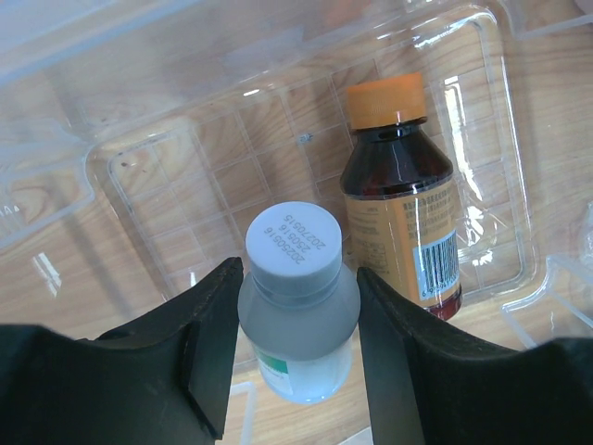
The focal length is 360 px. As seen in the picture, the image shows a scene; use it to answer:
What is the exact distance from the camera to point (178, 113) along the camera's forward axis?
164 mm

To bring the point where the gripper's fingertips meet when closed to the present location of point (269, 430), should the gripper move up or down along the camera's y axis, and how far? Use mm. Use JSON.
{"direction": "down", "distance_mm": 111}

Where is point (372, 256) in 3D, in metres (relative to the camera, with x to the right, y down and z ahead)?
(0.027, 0.012, 0.142)

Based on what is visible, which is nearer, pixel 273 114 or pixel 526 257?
pixel 273 114

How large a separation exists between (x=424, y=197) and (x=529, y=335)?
0.134 meters

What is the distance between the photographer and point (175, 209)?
179 millimetres

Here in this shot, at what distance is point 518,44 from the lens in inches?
6.10

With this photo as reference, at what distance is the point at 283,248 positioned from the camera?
0.366ft

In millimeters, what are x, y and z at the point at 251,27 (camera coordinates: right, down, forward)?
(-21, -84, 152)

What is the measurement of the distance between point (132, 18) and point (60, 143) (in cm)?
6.7

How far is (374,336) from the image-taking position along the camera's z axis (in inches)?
4.07

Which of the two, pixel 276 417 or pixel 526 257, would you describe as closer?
pixel 526 257

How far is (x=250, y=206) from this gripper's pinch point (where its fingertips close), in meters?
0.047

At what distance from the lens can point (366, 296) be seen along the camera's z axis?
0.118 metres

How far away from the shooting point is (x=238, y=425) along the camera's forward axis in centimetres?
22.6

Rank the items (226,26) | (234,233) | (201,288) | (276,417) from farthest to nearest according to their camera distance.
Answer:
(276,417) > (234,233) > (226,26) > (201,288)

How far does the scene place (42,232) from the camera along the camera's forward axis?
0.183 meters

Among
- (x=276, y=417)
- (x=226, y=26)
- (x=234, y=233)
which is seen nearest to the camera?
(x=226, y=26)

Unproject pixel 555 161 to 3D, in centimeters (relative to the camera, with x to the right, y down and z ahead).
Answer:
(12.1, -3.1, 17.1)

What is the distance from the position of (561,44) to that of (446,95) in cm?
5.2

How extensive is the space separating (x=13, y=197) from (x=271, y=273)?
154mm

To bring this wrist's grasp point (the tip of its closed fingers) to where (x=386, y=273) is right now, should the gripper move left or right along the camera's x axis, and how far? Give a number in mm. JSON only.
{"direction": "right", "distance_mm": 34}

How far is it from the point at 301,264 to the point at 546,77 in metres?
0.143

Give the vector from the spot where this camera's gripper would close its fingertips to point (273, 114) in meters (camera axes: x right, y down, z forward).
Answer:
(-0.012, -0.069, 0.015)

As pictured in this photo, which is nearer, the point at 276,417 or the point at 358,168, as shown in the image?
the point at 358,168

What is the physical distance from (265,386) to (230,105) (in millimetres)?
159

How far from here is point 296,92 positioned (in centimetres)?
16.1
